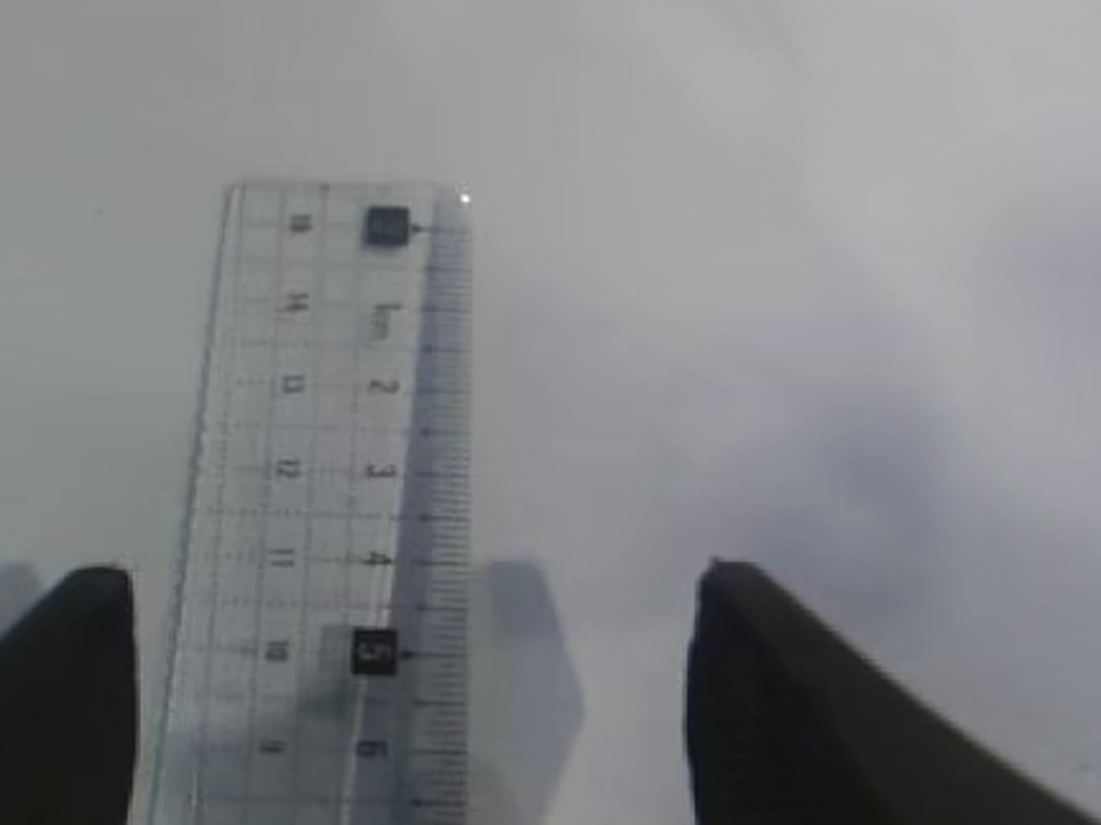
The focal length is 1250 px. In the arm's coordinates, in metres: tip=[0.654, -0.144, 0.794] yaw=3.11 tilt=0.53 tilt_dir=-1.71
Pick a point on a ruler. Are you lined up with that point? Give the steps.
Ruler: at (302, 780)
Where the gripper would land: (398, 634)
Error right in the picture ≈ -0.011 m
Error up in the picture ≈ -0.015 m
Picture right, in the arm's axes = (cos(yaw), sin(yaw)) = (cos(3.11), sin(3.11)) = (-1.000, 0.032)
Picture up, in the arm's axes = (-sin(yaw), cos(yaw)) = (-0.032, -1.000)
Move = error right × picture right + error up × picture up = -0.011 × (-1.000, 0.032) + (-0.015) × (-0.032, -1.000) = (0.011, 0.015) m
Goal = tip + move = (0.654, -0.144) + (0.011, 0.015) = (0.665, -0.129) m
Distance to move = √(0.011² + 0.015²) = 0.019 m
Lined up (within 0.02 m)? 0.019 < 0.02, so yes
